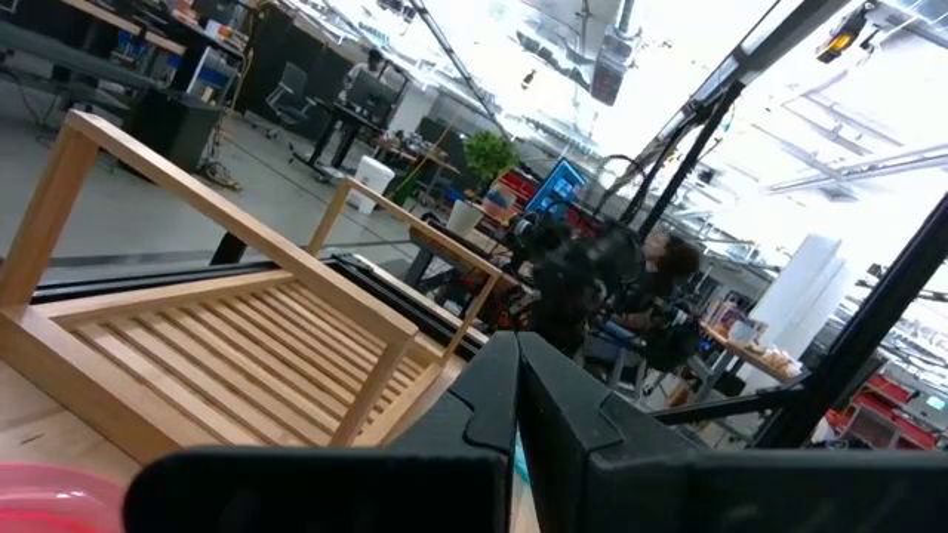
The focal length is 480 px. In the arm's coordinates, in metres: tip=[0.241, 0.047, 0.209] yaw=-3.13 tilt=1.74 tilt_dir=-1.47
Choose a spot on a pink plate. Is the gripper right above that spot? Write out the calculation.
Pink plate: pixel (57, 501)
Spot straight below the gripper: below the picture
Error right in the picture ≈ -0.139 m
Error up in the picture ≈ 0.121 m
Picture right, in the arm's axes = (cos(yaw), sin(yaw)) = (cos(-3.13), sin(-3.13)) = (-1.000, -0.012)
Picture up, in the arm's axes = (-sin(yaw), cos(yaw)) = (0.012, -1.000)
Move = error right · picture right + error up · picture up = -0.139 · (-1.000, -0.012) + 0.121 · (0.012, -1.000) = (0.140, -0.119) m
New position = tip + move = (0.241, 0.047) + (0.140, -0.119) = (0.381, -0.072) m
Length of the move = √(0.140² + (-0.119)²) = 0.184 m
Lined up (within 0.02 m)? 0.184 ≥ 0.02, so no
